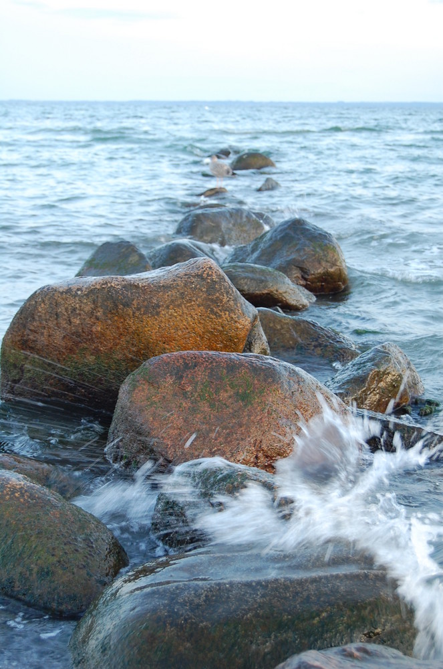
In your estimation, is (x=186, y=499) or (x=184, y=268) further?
(x=184, y=268)

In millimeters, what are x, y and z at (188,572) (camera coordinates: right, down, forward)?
(-120, 876, 2498)

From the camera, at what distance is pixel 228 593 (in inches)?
91.2

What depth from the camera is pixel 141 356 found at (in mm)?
4500

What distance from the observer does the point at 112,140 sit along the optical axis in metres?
31.5

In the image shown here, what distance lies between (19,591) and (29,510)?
312mm

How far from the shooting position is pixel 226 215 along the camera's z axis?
409 inches

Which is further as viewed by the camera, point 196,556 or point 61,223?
point 61,223

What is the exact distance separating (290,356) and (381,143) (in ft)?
94.0

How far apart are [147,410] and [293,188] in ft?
46.8

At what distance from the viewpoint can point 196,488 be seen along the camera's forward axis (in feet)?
10.4

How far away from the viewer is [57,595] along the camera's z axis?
8.82ft

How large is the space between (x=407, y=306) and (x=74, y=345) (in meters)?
4.51

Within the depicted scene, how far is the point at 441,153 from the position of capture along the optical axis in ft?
86.3

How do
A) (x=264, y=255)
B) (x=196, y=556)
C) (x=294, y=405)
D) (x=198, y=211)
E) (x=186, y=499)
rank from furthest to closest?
(x=198, y=211) > (x=264, y=255) > (x=294, y=405) > (x=186, y=499) > (x=196, y=556)

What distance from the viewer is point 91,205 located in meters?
14.1

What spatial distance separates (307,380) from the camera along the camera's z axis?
12.8 feet

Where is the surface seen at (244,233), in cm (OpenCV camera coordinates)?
(36, -155, 1044)

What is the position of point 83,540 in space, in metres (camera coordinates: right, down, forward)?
(-0.58, 0.87, 2.86)

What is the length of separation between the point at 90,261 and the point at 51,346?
3005 mm

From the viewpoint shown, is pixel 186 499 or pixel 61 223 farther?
pixel 61 223

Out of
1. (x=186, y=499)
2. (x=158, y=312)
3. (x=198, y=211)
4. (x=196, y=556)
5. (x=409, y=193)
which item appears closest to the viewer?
(x=196, y=556)

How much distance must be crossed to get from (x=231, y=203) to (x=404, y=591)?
1264cm
